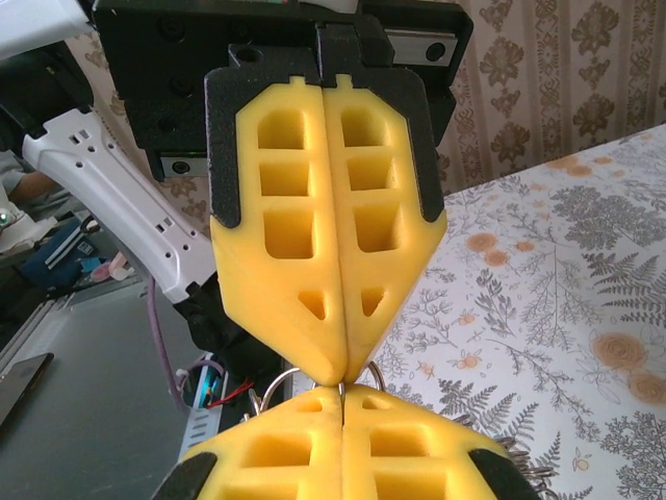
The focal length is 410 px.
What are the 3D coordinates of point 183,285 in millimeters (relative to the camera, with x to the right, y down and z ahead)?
(-148, 35, 393)

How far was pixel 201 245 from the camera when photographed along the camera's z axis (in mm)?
411

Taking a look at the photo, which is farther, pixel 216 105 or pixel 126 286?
pixel 126 286

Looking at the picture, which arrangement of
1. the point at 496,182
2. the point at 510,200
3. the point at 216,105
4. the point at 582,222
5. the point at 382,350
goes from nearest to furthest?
the point at 216,105 < the point at 382,350 < the point at 582,222 < the point at 510,200 < the point at 496,182

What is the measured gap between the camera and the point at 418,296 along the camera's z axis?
0.506 m

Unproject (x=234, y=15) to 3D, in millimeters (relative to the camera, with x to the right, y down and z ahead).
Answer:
(-24, -56, 96)

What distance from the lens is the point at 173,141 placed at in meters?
0.125

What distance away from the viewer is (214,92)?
8.6 cm

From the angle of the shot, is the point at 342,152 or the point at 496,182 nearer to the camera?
the point at 342,152

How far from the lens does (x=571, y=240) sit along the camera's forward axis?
494 mm

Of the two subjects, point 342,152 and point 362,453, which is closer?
point 362,453

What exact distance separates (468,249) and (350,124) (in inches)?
19.10

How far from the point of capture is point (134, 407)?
0.518m

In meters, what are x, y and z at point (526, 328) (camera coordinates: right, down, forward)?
(0.196, 0.081, 0.417)

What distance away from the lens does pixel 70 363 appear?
64.8 cm

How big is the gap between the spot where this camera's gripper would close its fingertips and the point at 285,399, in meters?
0.383

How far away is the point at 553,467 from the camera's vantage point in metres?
0.311

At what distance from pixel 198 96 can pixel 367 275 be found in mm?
72

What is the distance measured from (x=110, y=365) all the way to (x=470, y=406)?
1.713 ft

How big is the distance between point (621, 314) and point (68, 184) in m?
0.538

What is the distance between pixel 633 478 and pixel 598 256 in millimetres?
247

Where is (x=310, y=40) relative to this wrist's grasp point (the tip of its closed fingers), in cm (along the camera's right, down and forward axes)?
(-0.8, -8.9, 1.0)

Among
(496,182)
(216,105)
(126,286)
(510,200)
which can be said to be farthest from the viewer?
(126,286)

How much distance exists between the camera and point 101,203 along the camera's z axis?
372 mm

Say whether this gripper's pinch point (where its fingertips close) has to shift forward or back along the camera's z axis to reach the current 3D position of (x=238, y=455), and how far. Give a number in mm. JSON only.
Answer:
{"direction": "back", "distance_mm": 29}

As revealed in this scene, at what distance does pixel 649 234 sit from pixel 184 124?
1.734 ft

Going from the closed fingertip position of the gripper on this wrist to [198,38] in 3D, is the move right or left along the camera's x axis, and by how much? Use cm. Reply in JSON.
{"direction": "left", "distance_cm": 3.5}
